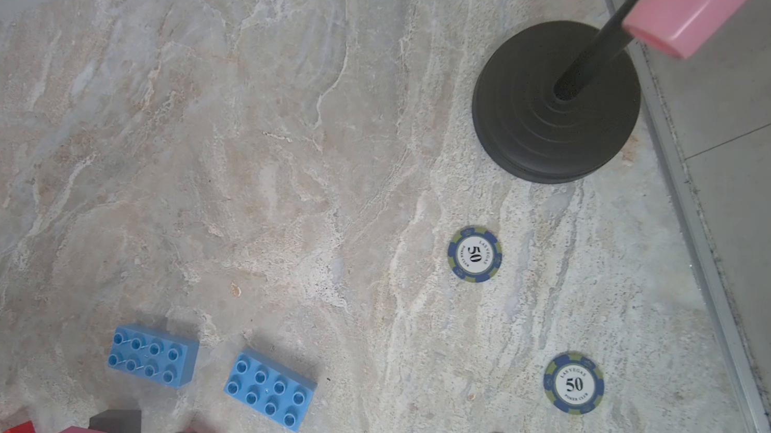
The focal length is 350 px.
**Question:** Report the longest visible dimension of the blue brick at (266,387). I need it in centimeters.
**Answer:** 6.3 cm

